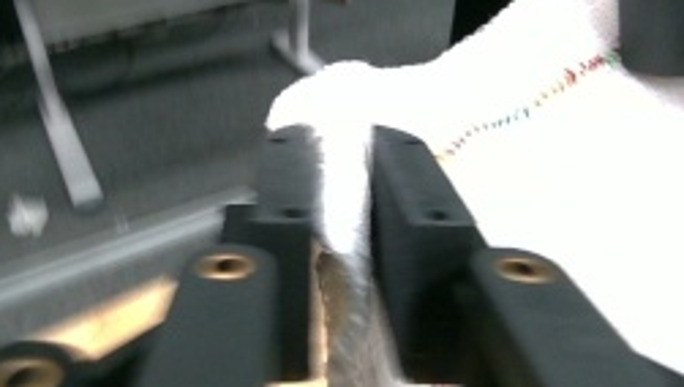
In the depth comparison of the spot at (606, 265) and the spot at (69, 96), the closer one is the spot at (606, 265).
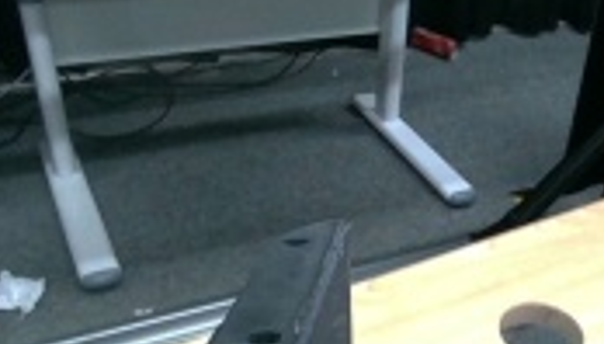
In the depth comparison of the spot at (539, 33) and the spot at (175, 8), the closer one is the spot at (175, 8).
